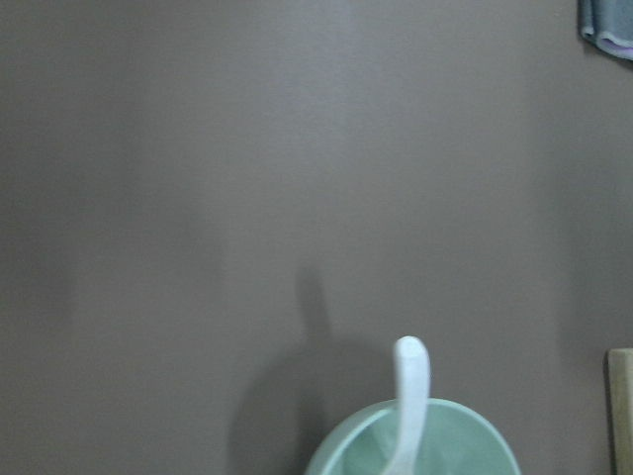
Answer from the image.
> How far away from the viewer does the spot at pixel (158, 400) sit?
about 26.2 centimeters
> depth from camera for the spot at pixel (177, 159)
about 28.1 centimeters
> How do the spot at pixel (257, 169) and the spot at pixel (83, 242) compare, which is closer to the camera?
the spot at pixel (83, 242)
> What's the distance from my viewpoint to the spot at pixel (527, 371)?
about 35.4 centimeters
